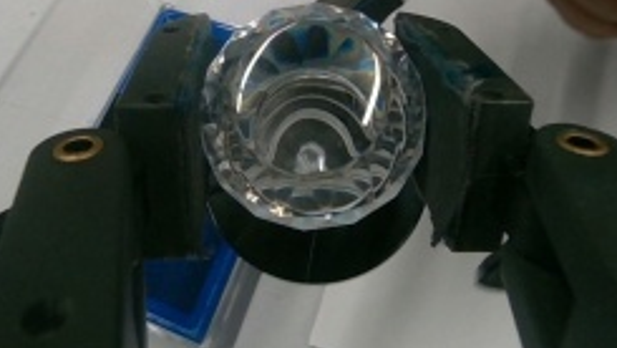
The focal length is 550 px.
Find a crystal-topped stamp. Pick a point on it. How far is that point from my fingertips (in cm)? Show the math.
Where the fingertips would meet: pixel (299, 72), depth ~ 10.8 cm
Crystal-topped stamp: pixel (313, 124), depth ~ 10.1 cm
Forward = object depth - fingertip depth = 10.1 - 10.8 = -0.7 cm
Right of the fingertips ~ 0.2 cm
Down from the fingertips ~ 1.0 cm
Straight-line distance = sqrt(forward**2 + right**2 + down**2) = sqrt((-0.7)**2 + 0.2**2 + 1.0**2) = 1.2 cm
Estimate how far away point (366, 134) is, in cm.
9.8
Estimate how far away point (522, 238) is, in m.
0.080
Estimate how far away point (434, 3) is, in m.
0.272
